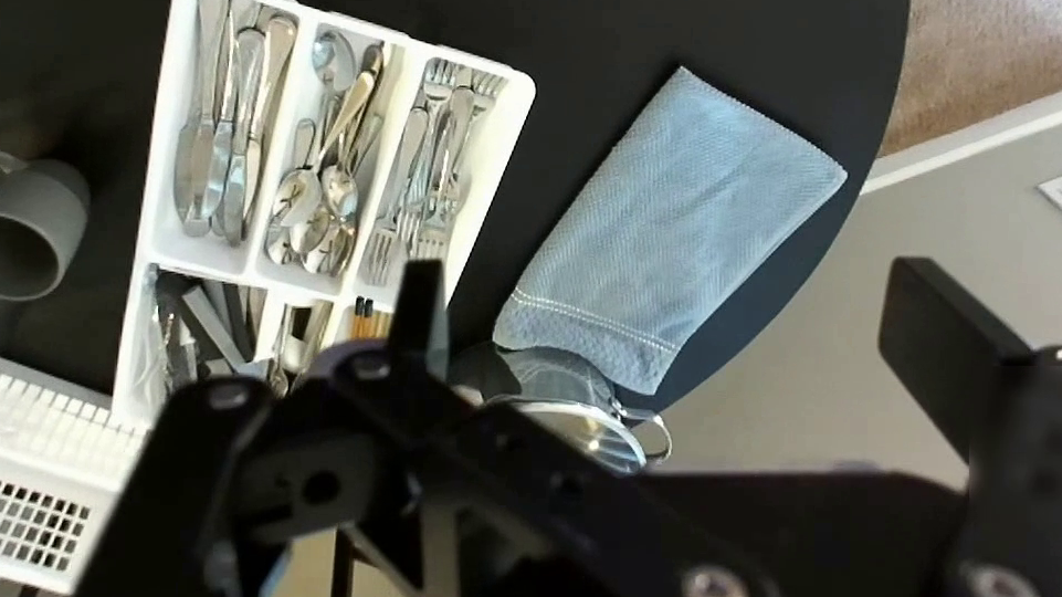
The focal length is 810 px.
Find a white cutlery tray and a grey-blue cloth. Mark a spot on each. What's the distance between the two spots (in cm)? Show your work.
White cutlery tray: pixel (177, 253), depth ≈ 74.5 cm
Grey-blue cloth: pixel (707, 184), depth ≈ 77.9 cm
Difference across the image ≈ 49.9 cm
Depth difference = 77.9 − 74.5 = 3.4 cm
Straight-line distance = √(difference across the image² + depth difference²) = √(49.9² + 3.4²) = 50.0 cm
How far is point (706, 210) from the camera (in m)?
0.80
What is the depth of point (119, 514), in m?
0.09
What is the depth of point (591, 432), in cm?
80.5
